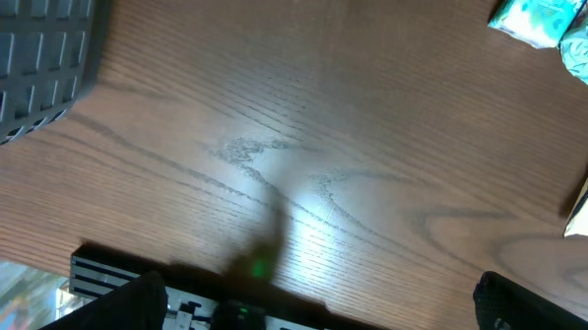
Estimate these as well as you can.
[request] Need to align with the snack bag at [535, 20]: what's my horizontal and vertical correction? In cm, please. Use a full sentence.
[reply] Depth aside, aligning with the snack bag at [535, 20] needs a move of 16.7 cm to the right and 7.4 cm up.
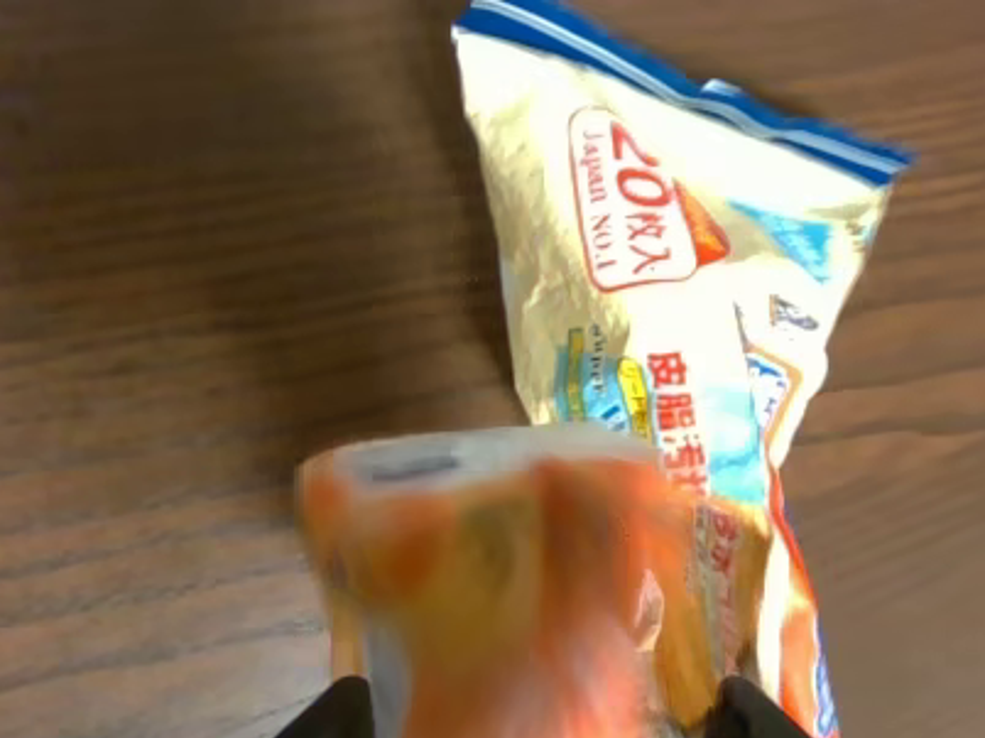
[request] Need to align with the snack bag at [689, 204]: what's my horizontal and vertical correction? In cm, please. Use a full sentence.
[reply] Depth aside, aligning with the snack bag at [689, 204] needs a move of 3.1 cm to the right and 4.6 cm up.
